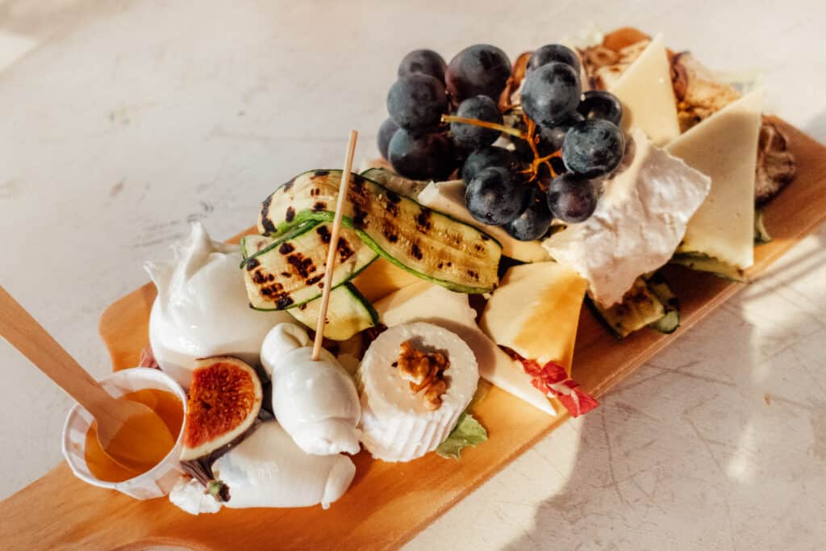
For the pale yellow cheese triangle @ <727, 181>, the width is 46mm.
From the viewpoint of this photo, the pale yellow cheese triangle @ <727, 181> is 399mm away.
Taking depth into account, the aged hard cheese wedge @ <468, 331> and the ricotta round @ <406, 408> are 51mm apart.
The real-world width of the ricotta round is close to 62mm.
